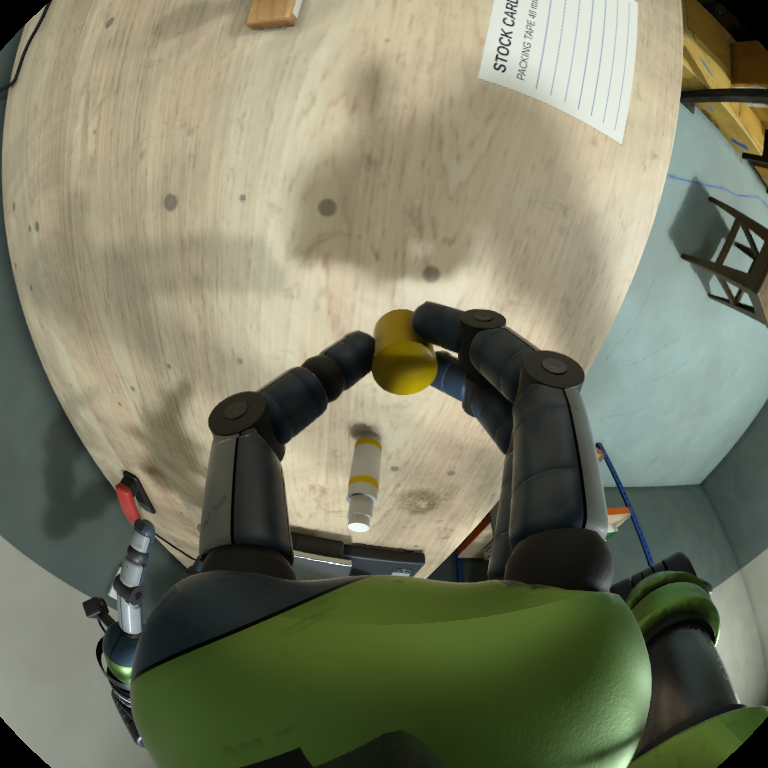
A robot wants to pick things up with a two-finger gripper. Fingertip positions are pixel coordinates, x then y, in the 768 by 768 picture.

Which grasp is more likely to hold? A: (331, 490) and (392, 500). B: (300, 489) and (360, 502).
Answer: A

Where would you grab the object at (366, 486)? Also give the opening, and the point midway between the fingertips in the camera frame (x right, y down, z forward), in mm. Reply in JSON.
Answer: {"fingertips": [[333, 488], [391, 496]], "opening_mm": 46, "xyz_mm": [-17, 86, 232]}

